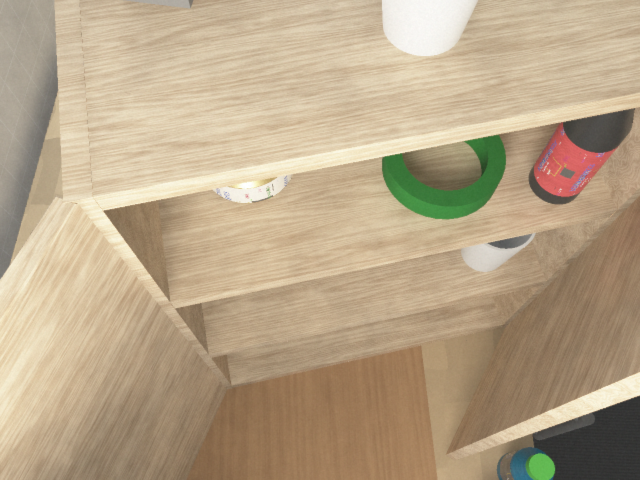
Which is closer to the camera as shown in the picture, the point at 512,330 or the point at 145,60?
the point at 145,60

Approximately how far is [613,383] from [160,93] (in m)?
0.313

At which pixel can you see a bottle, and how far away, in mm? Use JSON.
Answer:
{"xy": [577, 154], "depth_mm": 453}

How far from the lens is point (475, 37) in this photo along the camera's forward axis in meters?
0.366

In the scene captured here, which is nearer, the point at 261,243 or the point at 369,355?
the point at 261,243

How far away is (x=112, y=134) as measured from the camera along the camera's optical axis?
336mm

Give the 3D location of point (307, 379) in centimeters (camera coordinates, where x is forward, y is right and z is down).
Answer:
(82.8, -1.8, 19.8)

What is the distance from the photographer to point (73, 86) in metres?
0.350

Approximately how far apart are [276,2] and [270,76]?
61 millimetres

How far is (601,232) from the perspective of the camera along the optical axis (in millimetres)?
564

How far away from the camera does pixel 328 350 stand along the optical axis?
829 mm

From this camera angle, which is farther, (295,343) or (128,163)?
(295,343)

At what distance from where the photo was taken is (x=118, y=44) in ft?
1.194

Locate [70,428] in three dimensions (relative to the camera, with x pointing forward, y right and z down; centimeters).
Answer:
(40.0, -17.2, 13.0)

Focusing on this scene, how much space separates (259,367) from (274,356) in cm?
2.6

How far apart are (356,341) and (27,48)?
0.740 metres

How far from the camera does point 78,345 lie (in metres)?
0.371

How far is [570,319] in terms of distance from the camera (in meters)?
0.505
